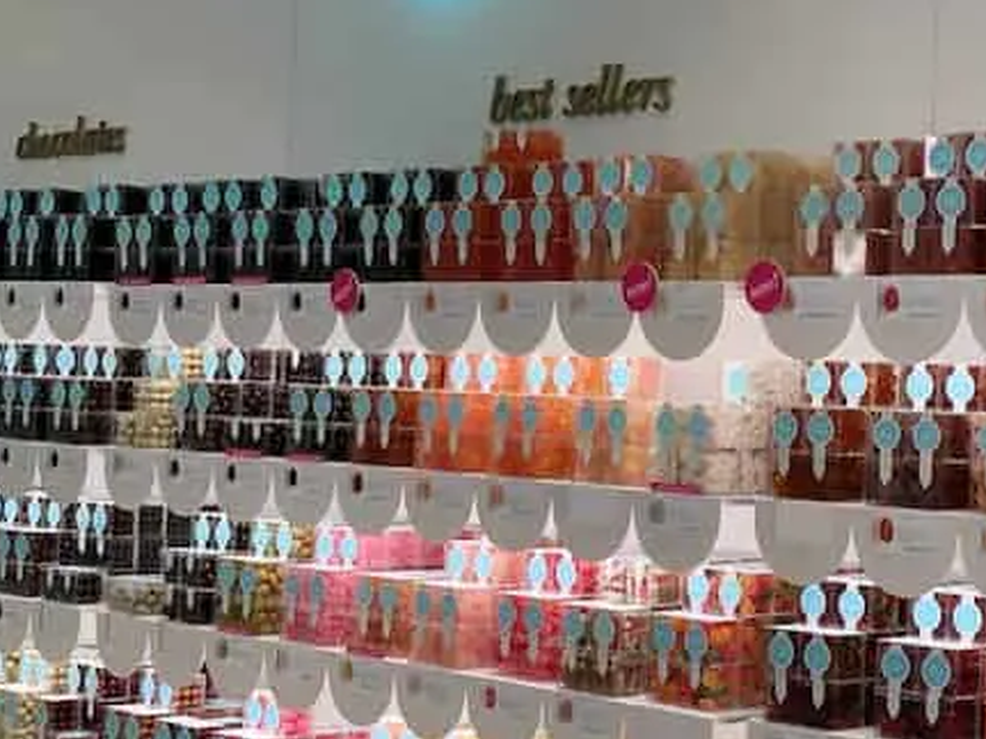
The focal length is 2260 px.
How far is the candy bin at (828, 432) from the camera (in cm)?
299.8
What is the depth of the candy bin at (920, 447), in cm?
290.4
